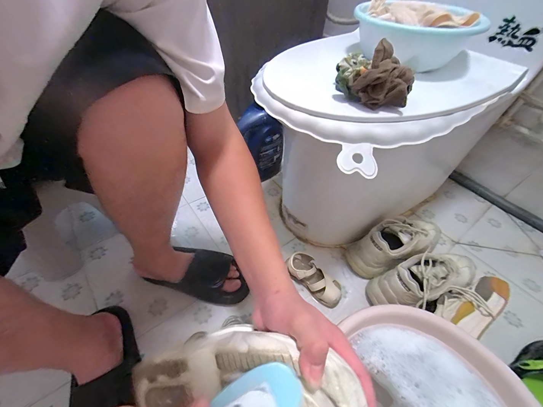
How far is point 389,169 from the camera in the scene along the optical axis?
132.9 centimetres

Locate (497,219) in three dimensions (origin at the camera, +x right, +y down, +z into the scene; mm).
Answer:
(774, 54, 807)

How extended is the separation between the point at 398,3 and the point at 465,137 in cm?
56.9

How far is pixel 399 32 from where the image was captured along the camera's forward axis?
1.273 ft

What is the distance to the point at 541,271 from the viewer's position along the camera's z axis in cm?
67.0

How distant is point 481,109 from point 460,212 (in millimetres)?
556

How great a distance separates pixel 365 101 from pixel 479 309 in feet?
1.646

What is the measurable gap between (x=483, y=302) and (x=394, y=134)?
0.433 meters

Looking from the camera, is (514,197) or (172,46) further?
(514,197)

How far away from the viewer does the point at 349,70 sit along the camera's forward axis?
1.082ft

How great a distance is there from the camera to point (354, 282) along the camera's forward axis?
24.24 inches

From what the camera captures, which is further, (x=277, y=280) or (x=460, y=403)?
(x=460, y=403)

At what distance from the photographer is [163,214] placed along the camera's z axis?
0.384 meters

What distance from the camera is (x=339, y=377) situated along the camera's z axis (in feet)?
0.679

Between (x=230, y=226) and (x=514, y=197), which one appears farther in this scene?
(x=514, y=197)

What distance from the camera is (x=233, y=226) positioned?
0.318 meters

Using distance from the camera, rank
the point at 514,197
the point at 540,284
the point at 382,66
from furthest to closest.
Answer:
the point at 514,197, the point at 540,284, the point at 382,66

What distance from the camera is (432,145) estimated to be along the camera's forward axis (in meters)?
0.992

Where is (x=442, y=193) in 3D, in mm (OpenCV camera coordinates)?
(625, -37, 862)

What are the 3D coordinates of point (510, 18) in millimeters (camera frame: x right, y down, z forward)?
(473, -366, 467)

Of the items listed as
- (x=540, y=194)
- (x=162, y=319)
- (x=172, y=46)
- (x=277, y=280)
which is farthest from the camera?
(x=540, y=194)

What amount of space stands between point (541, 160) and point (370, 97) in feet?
2.681

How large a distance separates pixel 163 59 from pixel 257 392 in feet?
1.005
